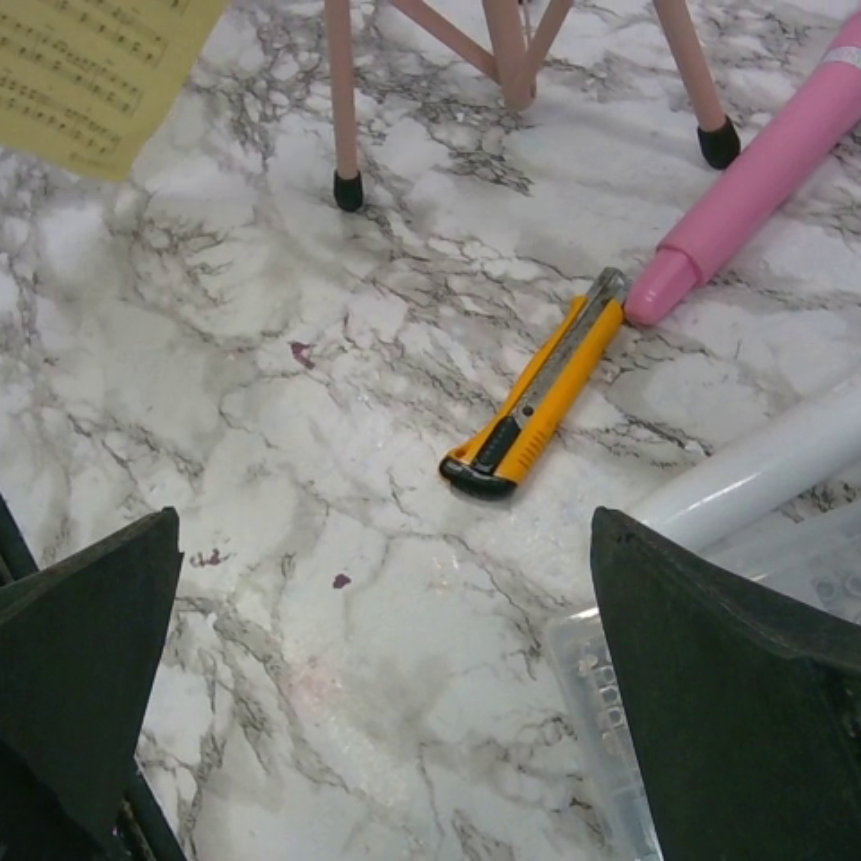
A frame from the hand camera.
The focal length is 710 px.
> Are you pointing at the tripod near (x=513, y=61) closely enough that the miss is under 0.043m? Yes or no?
No.
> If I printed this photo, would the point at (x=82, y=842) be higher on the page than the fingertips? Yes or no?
No.
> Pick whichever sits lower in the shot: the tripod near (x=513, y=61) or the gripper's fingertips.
The gripper's fingertips.
